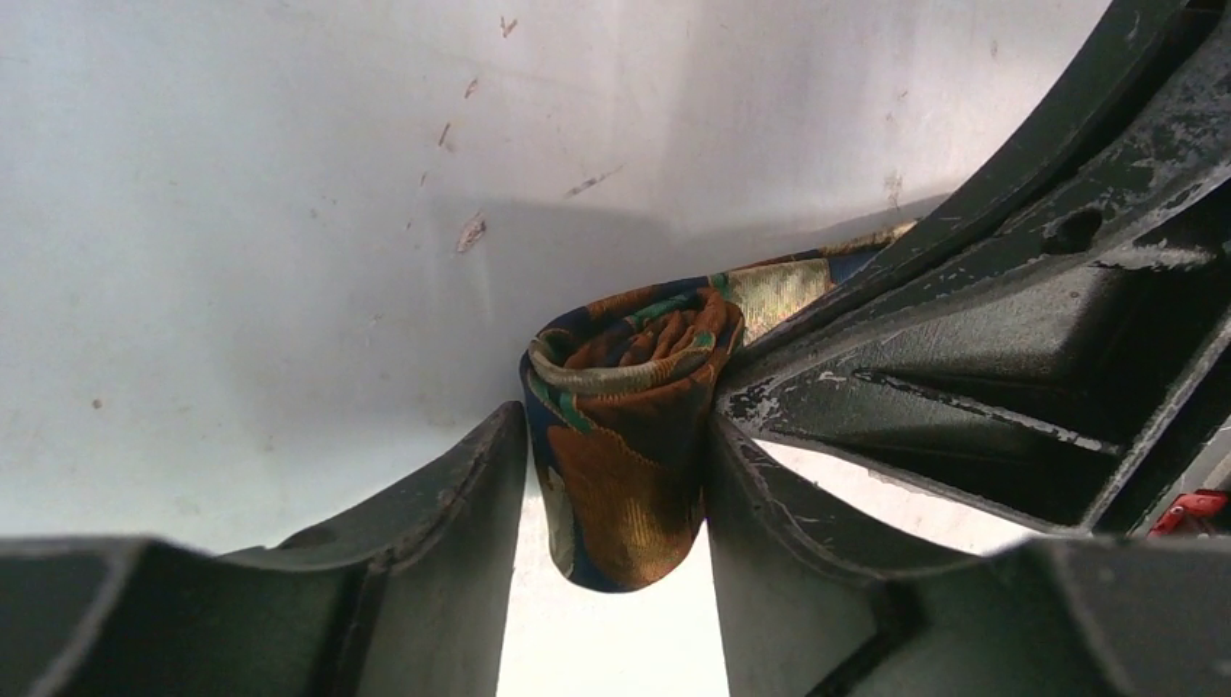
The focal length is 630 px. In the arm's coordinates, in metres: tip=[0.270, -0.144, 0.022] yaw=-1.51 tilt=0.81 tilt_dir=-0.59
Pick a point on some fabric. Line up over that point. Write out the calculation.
Fabric: pixel (600, 456)
Where the gripper would land: (609, 424)
Gap right in the image: about -0.017 m
Gap up in the image: about 0.005 m (measured parallel to the ground, though from here the point appears below the landing spot)
Image right, in the arm's axes = (cos(yaw), sin(yaw)) = (cos(-1.51), sin(-1.51)) = (0.061, -0.998)
Image up, in the arm's axes = (-sin(yaw), cos(yaw)) = (0.998, 0.061)
Move = gap right * image right + gap up * image up = -0.017 * (0.061, -0.998) + 0.005 * (0.998, 0.061) = (0.004, 0.017) m
Goal = tip + move = (0.270, -0.144) + (0.004, 0.017) = (0.274, -0.127) m
Length of the move = sqrt(0.004^2 + 0.017^2) = 0.017 m
Lined up already (within 0.02 m)? 0.017 < 0.02, so yes
